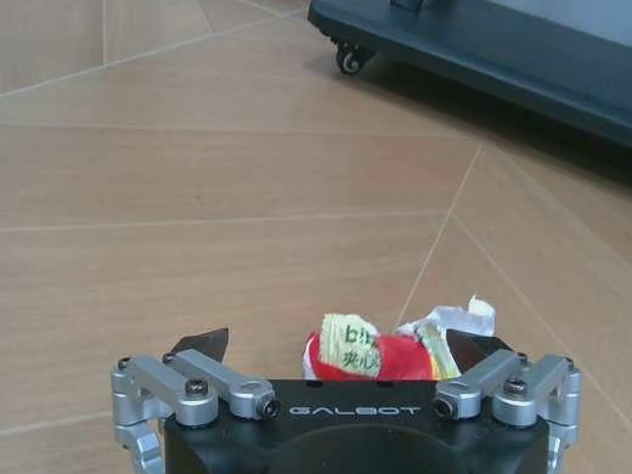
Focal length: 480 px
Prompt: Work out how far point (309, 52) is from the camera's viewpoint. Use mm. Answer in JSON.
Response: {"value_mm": 694}

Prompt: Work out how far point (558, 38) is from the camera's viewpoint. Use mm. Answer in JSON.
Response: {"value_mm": 724}

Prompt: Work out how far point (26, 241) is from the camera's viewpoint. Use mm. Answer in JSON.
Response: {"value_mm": 296}

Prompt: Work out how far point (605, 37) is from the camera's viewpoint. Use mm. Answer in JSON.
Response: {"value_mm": 830}

